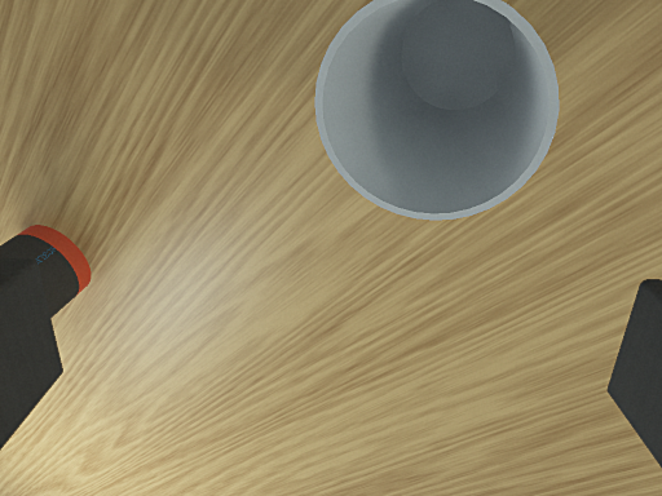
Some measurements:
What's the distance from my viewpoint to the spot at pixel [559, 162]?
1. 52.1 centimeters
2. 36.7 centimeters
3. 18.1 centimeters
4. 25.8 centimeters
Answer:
4.
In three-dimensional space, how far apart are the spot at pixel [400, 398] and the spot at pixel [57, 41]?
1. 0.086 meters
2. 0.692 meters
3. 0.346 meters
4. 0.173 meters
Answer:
3.
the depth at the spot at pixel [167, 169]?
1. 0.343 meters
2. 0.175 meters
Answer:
1.
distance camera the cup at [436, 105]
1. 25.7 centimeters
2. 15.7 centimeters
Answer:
1.
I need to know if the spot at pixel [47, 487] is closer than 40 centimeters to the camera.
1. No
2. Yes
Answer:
1.
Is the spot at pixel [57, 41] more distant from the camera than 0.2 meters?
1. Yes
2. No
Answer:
1.
